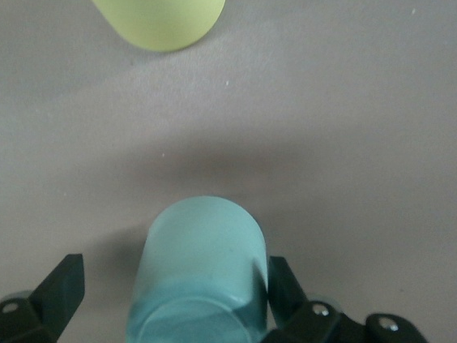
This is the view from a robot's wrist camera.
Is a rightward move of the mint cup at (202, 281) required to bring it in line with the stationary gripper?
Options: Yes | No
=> No
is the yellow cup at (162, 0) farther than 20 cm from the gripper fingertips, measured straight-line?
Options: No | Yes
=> No
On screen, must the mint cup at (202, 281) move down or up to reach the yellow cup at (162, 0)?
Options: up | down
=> up
